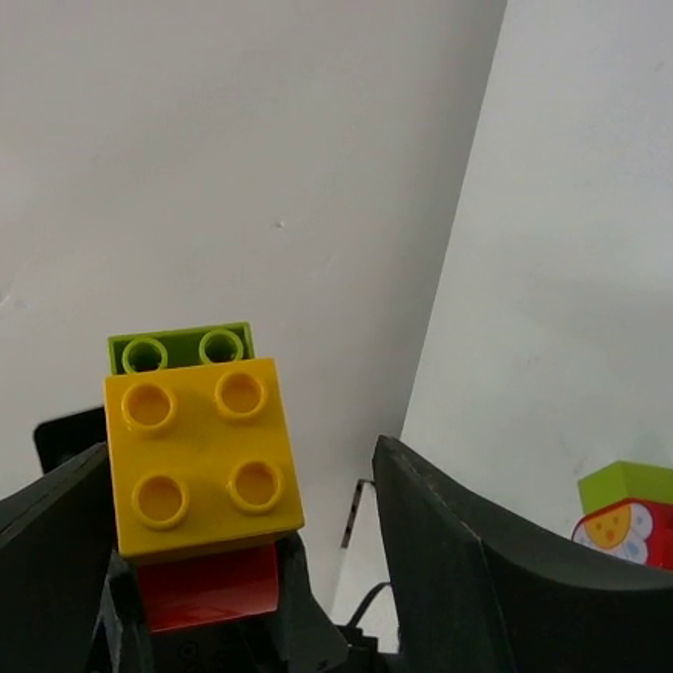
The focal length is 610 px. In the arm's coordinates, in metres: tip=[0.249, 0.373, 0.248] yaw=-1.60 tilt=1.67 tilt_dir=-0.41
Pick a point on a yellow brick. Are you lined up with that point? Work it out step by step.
Yellow brick: at (206, 455)
Spot straight below the gripper: right of the image
Offset right in the image: about 0.022 m (measured in the arm's xy plane; from this camera angle, the point appears left of the landing spot)
Offset up in the image: about -0.035 m
Image right, in the arm's axes = (cos(yaw), sin(yaw)) = (cos(-1.60), sin(-1.60)) = (-0.029, -1.000)
Image up, in the arm's axes = (-sin(yaw), cos(yaw)) = (1.000, -0.029)
Move = offset right * image right + offset up * image up = 0.022 * (-0.029, -1.000) + (-0.035) * (1.000, -0.029) = (-0.036, -0.021) m
Goal = tip + move = (0.249, 0.373) + (-0.036, -0.021) = (0.213, 0.352) m
Length of the move = sqrt((-0.036)^2 + (-0.021)^2) = 0.042 m
Lined up (within 0.02 m)? 0.042 >= 0.02, so no
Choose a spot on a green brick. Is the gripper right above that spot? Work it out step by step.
Green brick: at (182, 351)
Spot straight below the gripper: right of the image
Offset right in the image: about 0.026 m (measured in the arm's xy plane; from this camera angle, the point appears left of the landing spot)
Offset up in the image: about -0.007 m
Image right, in the arm's axes = (cos(yaw), sin(yaw)) = (cos(-1.60), sin(-1.60)) = (-0.029, -1.000)
Image up, in the arm's axes = (-sin(yaw), cos(yaw)) = (1.000, -0.029)
Move = offset right * image right + offset up * image up = 0.026 * (-0.029, -1.000) + (-0.007) * (1.000, -0.029) = (-0.008, -0.026) m
Goal = tip + move = (0.249, 0.373) + (-0.008, -0.026) = (0.241, 0.347) m
Length of the move = sqrt((-0.008)^2 + (-0.026)^2) = 0.027 m
Lined up (within 0.02 m)? 0.027 >= 0.02, so no
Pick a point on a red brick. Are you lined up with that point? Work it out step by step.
Red brick: at (212, 587)
Spot straight below the gripper: right of the image
Offset right in the image: about -0.021 m
Offset up in the image: about -0.026 m
Image right, in the arm's axes = (cos(yaw), sin(yaw)) = (cos(-1.60), sin(-1.60)) = (-0.029, -1.000)
Image up, in the arm's axes = (-sin(yaw), cos(yaw)) = (1.000, -0.029)
Move = offset right * image right + offset up * image up = -0.021 * (-0.029, -1.000) + (-0.026) * (1.000, -0.029) = (-0.025, 0.022) m
Goal = tip + move = (0.249, 0.373) + (-0.025, 0.022) = (0.224, 0.395) m
Length of the move = sqrt((-0.025)^2 + 0.022^2) = 0.033 m
Lined up (within 0.02 m)? 0.033 >= 0.02, so no
